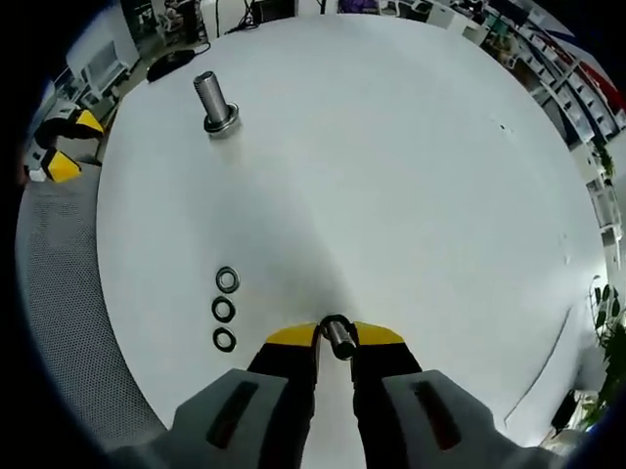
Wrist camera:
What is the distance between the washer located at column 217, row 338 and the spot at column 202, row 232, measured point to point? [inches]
3.2
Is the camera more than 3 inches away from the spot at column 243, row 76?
yes
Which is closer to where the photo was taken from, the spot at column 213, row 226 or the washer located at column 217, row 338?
washer located at column 217, row 338
